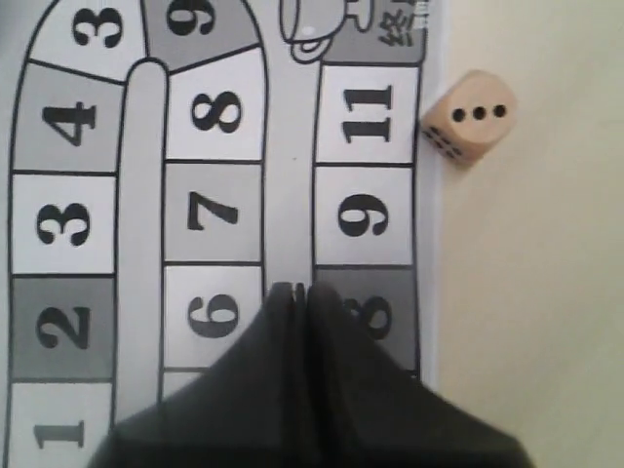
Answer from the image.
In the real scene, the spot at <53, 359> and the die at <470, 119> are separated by 20.4 cm, point to point.
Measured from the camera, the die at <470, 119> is 18.6 cm away.
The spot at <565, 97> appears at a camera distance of 21.4 cm.
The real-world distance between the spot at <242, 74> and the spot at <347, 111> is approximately 5.0 cm.
